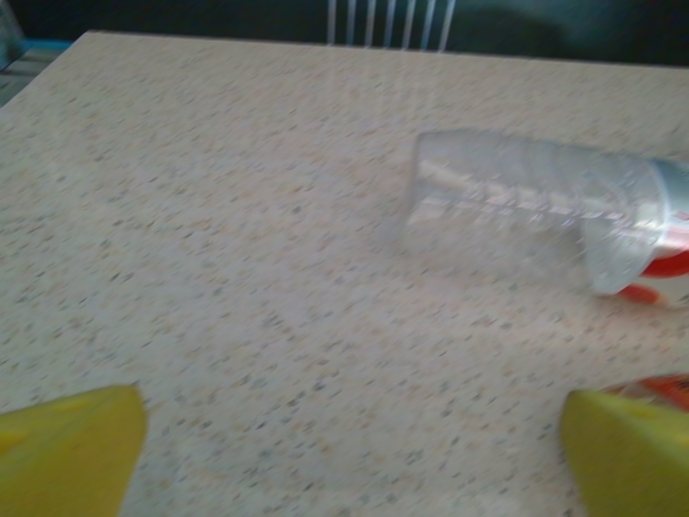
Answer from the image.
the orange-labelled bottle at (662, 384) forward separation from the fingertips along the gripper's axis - 3 cm
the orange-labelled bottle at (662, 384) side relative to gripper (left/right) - Right
